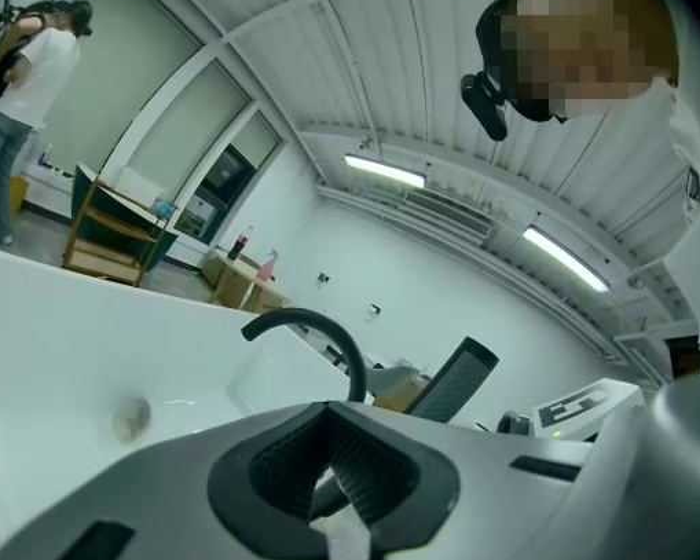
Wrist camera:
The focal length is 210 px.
Of the two, point 385,461 and point 369,311, the farther is point 369,311.
As the crow flies, point 372,292 to point 154,271 is 3.03 m.
The vector from point 475,145 to point 385,461 has a length of 2.54 m.
Point 475,145 sits 1.78 m from the camera.
From where the picture was taken, point 370,299 is about 3.38 m away.
Comparing point 372,292 and point 154,271, the smaller distance from the camera belongs to point 154,271.
